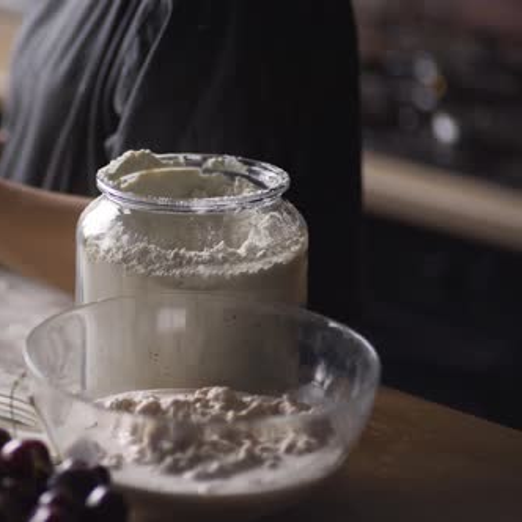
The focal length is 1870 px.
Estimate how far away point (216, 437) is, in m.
1.111
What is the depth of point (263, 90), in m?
1.409
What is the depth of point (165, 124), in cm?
142.7
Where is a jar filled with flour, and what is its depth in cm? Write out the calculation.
Position in the image: (192, 255)
Edges: (176, 154), (211, 384)
Apparent size = sqrt((211 - 176)^2 + (384 - 154)^2) = 233 px
Actual size: about 15.5 cm
Depth = focal length * actual size / apparent size = 1870 * 15.5 / 233 = 124.4 cm
